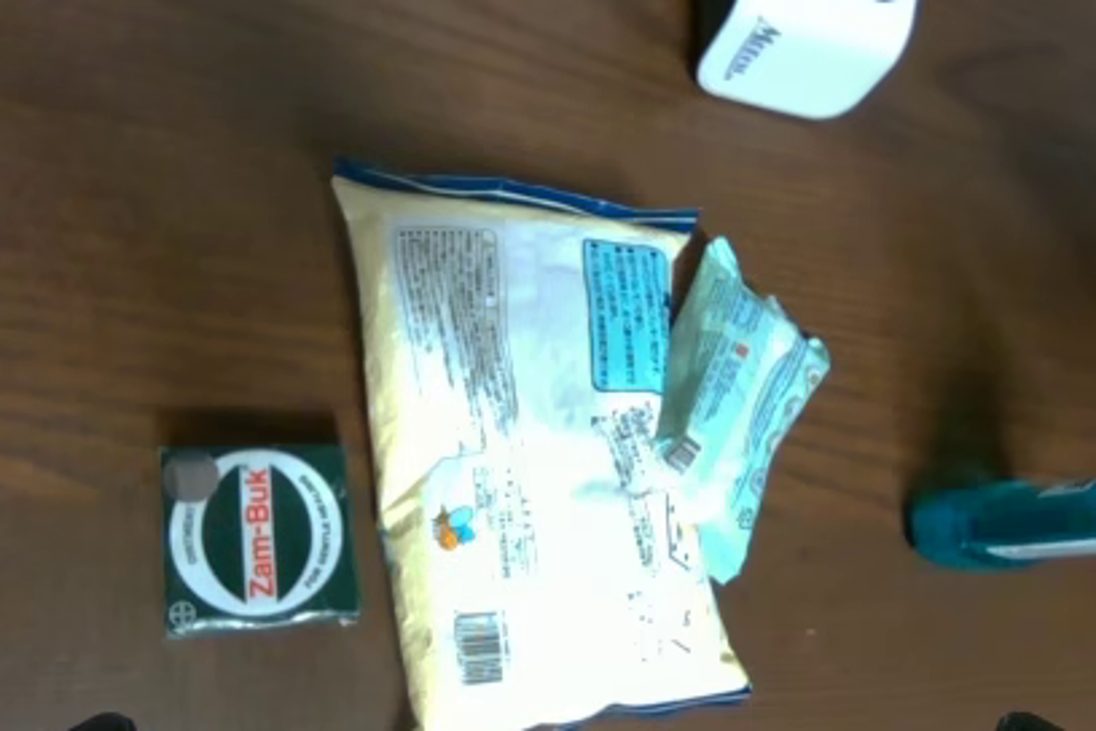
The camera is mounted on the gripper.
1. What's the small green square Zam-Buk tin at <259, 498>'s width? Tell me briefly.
5.9 centimeters
